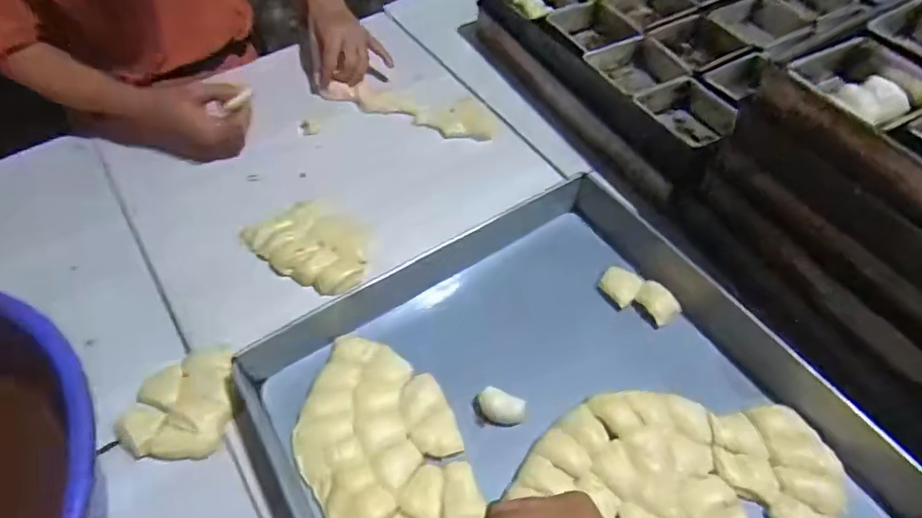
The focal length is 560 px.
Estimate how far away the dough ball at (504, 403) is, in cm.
53.5
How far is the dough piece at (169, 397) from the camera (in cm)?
55.1
